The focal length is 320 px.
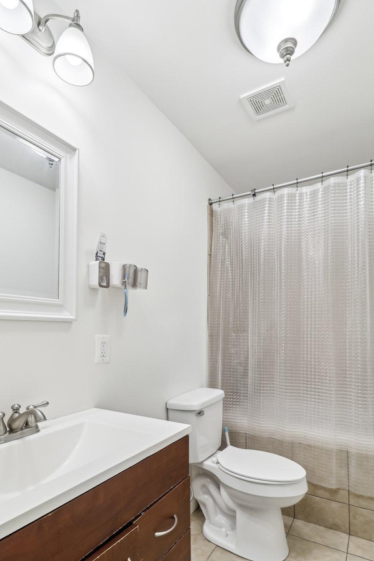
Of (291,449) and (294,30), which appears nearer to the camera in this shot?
(294,30)

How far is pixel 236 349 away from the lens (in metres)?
2.15

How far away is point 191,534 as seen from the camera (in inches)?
70.0

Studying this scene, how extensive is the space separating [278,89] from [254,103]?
15cm

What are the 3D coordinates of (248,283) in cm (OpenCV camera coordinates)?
(41, 2, 215)

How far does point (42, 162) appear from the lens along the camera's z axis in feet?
3.82

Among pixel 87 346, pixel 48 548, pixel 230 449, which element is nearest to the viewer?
pixel 48 548

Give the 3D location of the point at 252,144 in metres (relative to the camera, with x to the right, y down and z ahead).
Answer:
(0.44, -0.91, 2.19)

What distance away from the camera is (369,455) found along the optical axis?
1702 mm

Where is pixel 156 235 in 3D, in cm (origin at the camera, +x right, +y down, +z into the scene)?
(-17, -25, 175)

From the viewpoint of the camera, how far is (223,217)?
7.66 ft

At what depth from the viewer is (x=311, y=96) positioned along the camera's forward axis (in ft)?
5.82

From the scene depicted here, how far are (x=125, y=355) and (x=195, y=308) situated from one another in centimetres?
78

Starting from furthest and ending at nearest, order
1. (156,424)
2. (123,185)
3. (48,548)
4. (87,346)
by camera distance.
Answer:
(123,185), (87,346), (156,424), (48,548)

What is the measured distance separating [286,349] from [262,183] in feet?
4.91

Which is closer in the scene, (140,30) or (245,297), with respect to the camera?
(140,30)

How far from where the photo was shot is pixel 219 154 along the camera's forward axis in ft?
7.63

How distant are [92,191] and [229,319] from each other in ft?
4.15

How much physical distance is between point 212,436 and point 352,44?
206 centimetres

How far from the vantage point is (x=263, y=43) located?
1.37m

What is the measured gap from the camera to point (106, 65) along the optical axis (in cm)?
149

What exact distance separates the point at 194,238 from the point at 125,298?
2.97ft

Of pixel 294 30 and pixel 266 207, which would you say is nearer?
pixel 294 30
